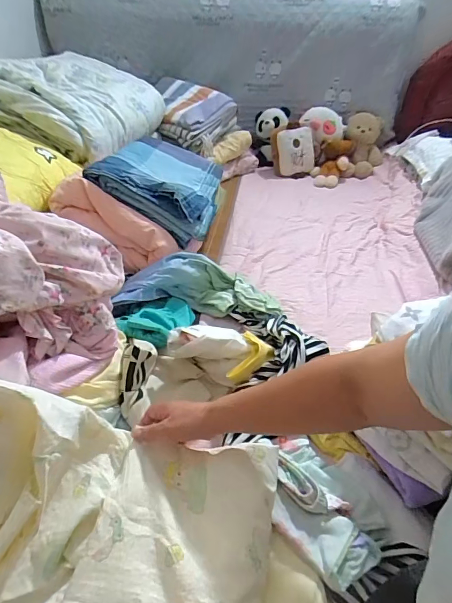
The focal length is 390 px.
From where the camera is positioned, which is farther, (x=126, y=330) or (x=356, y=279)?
(x=356, y=279)

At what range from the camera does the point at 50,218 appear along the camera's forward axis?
0.551 m

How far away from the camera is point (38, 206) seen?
84.0 cm

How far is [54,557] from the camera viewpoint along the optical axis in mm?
440

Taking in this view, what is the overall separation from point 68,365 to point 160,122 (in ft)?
3.505

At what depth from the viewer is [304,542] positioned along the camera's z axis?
1.545ft

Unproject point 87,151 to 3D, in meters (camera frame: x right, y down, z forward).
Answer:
(-0.363, -0.391, 1.041)

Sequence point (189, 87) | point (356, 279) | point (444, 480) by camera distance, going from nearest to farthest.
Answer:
point (444, 480), point (356, 279), point (189, 87)

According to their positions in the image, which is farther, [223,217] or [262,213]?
[223,217]

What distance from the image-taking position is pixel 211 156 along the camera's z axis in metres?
1.482

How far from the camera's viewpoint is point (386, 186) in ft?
4.999

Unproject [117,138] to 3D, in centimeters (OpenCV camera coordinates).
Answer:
(-30.4, -45.7, 111.4)

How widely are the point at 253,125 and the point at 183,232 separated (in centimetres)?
105.2

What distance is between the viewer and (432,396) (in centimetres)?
29.3

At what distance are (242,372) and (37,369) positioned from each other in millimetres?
312

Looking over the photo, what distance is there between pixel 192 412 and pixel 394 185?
133.5 centimetres

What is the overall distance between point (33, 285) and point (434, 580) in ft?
1.612

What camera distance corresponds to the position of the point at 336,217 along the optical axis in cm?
133.9

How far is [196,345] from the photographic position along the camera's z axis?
2.200ft

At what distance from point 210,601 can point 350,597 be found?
16.6cm

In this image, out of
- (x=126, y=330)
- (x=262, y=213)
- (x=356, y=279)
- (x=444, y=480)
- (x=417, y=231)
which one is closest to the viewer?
(x=444, y=480)

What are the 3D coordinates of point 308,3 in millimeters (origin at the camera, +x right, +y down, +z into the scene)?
(311, -1126, 1491)

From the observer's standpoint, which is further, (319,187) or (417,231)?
(319,187)
